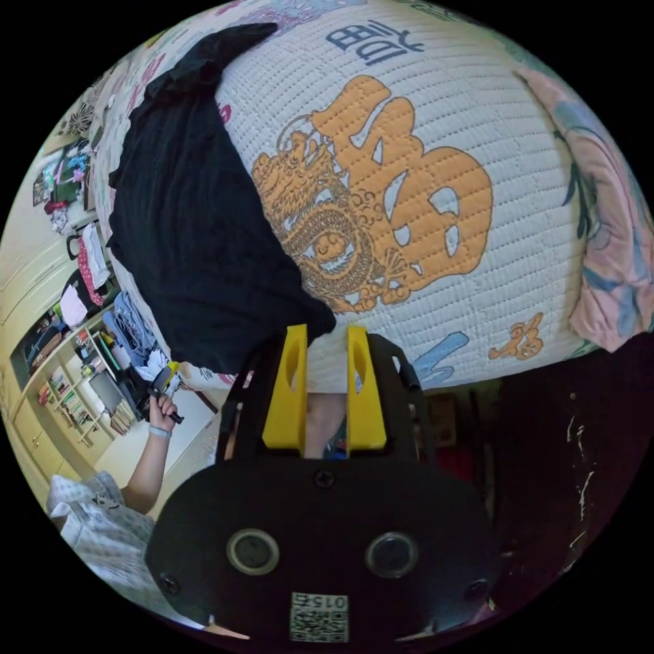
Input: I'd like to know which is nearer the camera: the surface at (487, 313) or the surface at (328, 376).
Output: the surface at (487, 313)
